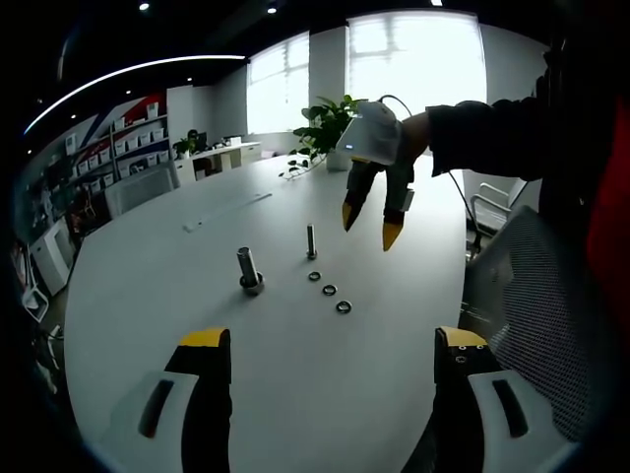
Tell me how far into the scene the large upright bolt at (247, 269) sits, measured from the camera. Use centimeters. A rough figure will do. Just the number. 27
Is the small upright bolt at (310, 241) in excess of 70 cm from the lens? Nope
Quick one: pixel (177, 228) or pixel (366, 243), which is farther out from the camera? pixel (177, 228)
